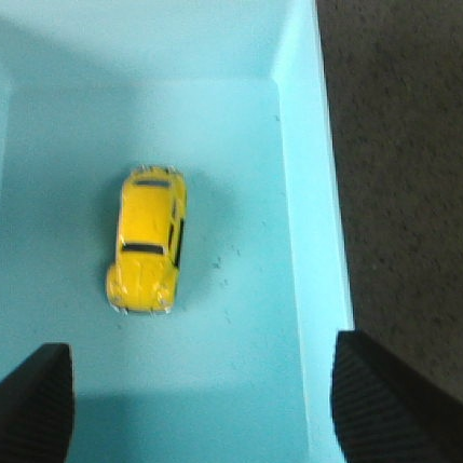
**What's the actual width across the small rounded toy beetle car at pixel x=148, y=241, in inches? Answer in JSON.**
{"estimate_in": 1.7}

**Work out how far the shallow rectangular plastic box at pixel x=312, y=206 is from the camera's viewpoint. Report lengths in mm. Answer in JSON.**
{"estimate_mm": 338}

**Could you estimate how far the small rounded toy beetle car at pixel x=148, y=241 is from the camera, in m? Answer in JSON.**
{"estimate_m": 0.343}

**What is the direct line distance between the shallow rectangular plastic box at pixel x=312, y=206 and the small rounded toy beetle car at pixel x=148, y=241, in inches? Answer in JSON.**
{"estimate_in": 4.2}

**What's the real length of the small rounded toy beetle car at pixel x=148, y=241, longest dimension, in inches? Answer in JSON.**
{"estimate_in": 4.0}

